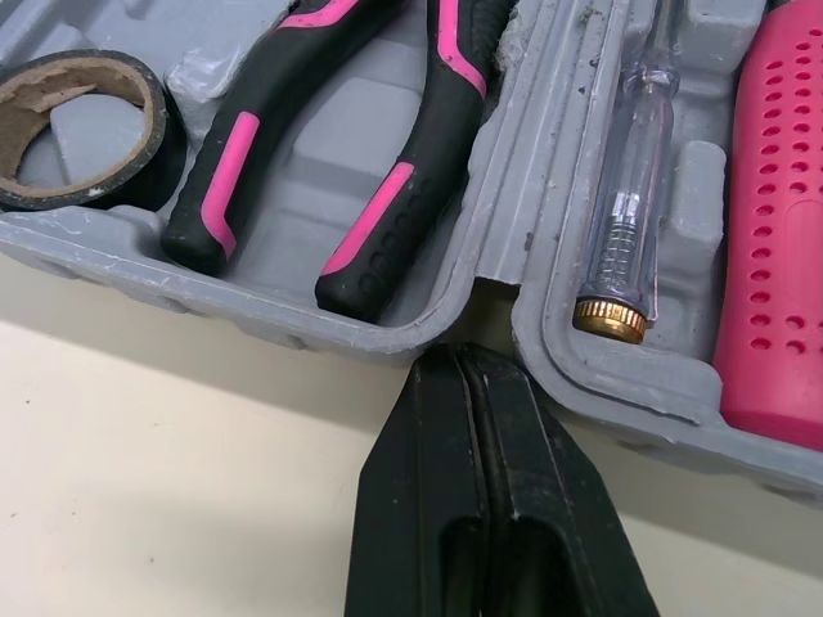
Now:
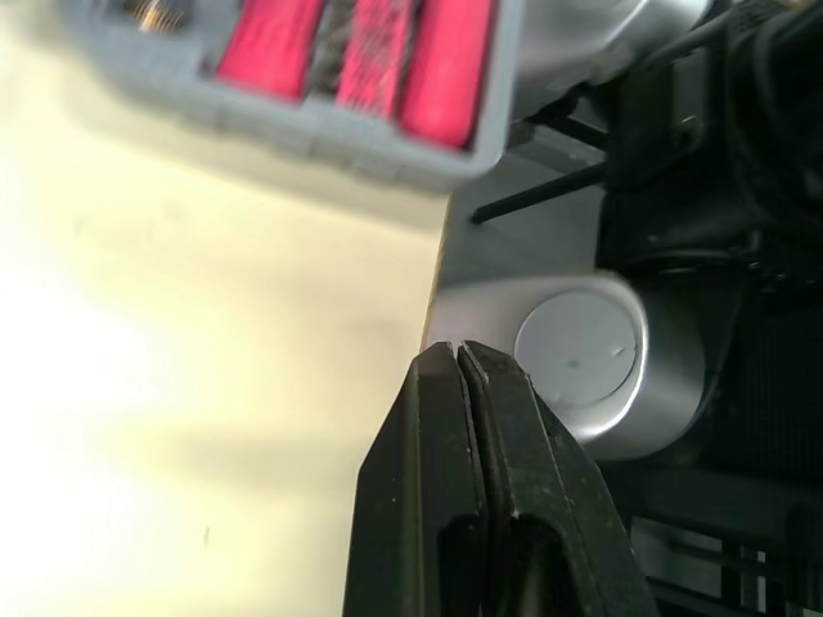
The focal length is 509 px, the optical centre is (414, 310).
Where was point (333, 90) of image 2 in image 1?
out of view
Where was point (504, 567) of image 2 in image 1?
on the gripper
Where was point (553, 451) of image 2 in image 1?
on the gripper
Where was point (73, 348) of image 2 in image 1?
out of view
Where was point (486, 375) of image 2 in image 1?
on the gripper
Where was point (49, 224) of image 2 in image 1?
out of view
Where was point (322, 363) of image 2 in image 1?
out of view
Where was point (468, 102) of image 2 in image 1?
out of view
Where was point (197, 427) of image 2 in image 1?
out of view
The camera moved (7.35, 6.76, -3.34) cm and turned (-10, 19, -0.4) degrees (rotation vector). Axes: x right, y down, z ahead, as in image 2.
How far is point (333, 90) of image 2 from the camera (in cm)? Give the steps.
Match in image 1: out of view, so can't triangulate
Depth by eye ≈ 13.2 cm
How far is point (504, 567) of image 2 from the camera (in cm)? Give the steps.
Match in image 1: it moves with the camera, so can't triangulate
Depth by eye ≈ 5.9 cm
